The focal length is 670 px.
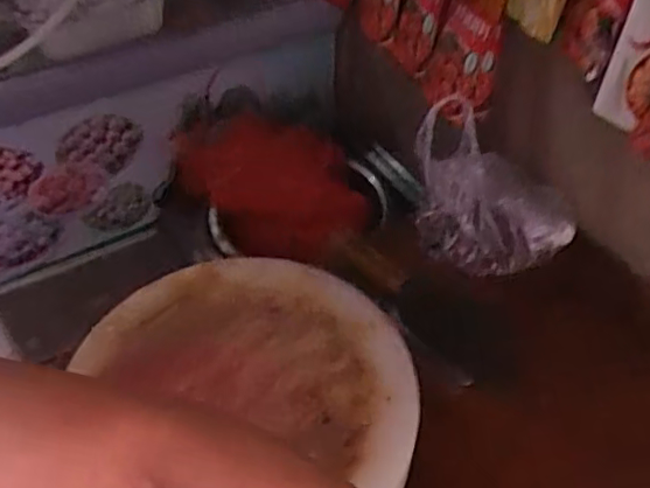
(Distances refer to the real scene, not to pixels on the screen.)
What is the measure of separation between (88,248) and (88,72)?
0.388m

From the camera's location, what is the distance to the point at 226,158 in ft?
4.711

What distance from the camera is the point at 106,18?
1.279 meters

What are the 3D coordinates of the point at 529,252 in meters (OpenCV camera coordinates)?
(0.304, 0.013, 1.002)

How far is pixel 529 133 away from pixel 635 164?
0.414 meters

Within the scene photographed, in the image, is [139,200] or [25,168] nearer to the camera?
[25,168]

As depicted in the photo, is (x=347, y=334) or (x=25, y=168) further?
(x=25, y=168)

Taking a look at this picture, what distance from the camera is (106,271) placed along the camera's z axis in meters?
1.702

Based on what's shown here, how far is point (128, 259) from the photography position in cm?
169.0

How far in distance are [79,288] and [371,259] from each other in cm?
96.2

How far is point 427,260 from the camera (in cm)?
105.8

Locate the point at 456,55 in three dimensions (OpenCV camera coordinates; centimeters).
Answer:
(21.6, -30.8, 110.0)

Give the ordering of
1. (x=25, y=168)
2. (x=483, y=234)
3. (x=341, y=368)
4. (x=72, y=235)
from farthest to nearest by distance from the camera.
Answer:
(x=72, y=235) → (x=25, y=168) → (x=483, y=234) → (x=341, y=368)

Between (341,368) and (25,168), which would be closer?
(341,368)

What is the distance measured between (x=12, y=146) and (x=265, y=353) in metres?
0.771

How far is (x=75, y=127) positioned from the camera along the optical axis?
135.1 cm

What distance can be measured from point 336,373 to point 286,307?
0.107 meters

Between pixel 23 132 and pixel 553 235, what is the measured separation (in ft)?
3.264

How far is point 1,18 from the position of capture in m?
1.307

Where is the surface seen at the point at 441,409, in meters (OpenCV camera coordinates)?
(0.160, 0.226, 0.919)

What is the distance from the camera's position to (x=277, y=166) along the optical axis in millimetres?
1355

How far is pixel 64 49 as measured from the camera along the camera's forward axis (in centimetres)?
131.1

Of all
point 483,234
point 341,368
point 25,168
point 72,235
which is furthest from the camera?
point 72,235
